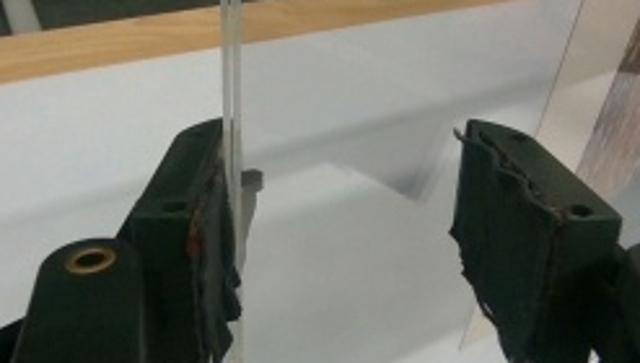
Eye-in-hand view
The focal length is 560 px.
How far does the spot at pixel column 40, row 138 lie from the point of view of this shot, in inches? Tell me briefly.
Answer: The camera is separated from the spot at pixel column 40, row 138 by 10.7 in.
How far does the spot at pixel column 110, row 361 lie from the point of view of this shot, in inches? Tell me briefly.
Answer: The camera is separated from the spot at pixel column 110, row 361 by 2.1 in.
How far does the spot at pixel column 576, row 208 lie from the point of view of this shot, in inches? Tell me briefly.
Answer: The camera is separated from the spot at pixel column 576, row 208 by 3.0 in.
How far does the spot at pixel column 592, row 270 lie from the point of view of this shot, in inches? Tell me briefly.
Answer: The camera is separated from the spot at pixel column 592, row 270 by 3.0 in.
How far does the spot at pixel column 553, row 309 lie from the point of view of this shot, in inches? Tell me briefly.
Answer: The camera is separated from the spot at pixel column 553, row 309 by 3.1 in.
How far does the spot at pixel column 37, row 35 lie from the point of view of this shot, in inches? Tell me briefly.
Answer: The camera is separated from the spot at pixel column 37, row 35 by 14.2 in.
